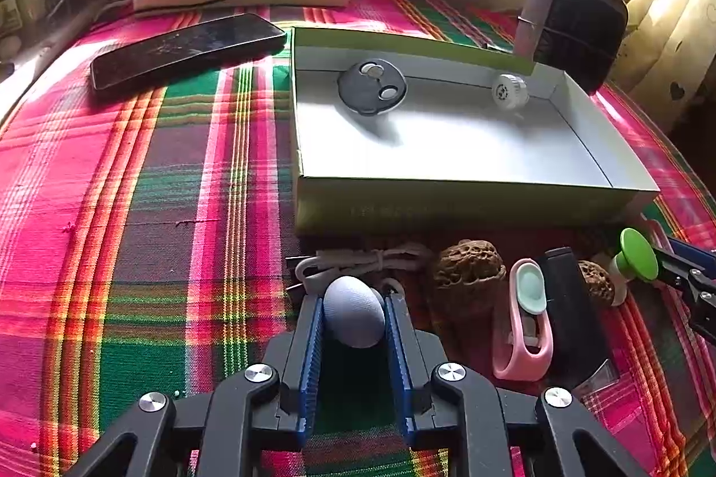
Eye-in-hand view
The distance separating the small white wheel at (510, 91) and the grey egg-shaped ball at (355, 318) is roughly 21 cm.
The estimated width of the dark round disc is 4 cm.
